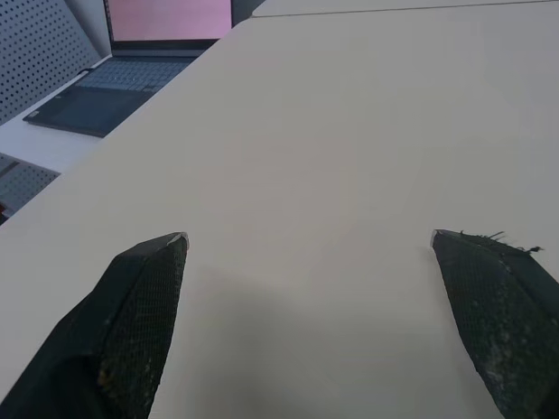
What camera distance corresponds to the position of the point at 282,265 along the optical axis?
0.121 meters

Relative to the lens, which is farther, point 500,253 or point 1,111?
point 1,111

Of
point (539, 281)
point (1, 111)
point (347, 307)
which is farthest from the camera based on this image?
point (1, 111)

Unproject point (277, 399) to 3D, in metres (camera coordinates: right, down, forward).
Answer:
(0.000, 0.048, 0.089)

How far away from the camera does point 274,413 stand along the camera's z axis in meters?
0.086

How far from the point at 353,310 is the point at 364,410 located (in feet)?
0.091

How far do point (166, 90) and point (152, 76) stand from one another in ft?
1.503

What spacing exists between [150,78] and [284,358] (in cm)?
67.7

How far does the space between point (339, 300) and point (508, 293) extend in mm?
49

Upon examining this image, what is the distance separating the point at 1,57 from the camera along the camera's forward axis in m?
0.814

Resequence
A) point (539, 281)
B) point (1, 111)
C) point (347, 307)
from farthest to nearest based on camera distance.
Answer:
point (1, 111)
point (347, 307)
point (539, 281)

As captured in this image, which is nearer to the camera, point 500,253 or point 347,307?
point 500,253

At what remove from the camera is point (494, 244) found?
7.9 centimetres

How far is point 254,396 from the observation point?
8.9cm

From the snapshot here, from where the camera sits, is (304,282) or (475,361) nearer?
(475,361)

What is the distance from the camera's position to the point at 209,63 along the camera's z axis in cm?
28.7

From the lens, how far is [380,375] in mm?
87

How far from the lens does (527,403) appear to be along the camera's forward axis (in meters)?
0.062

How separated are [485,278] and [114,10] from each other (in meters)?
0.904

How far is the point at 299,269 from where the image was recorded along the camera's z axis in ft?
0.391

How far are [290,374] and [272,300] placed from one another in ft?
0.079

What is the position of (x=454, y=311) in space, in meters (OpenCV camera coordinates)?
(0.043, 0.025, 0.087)

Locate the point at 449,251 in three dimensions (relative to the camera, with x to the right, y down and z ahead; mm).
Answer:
(44, 11, 92)
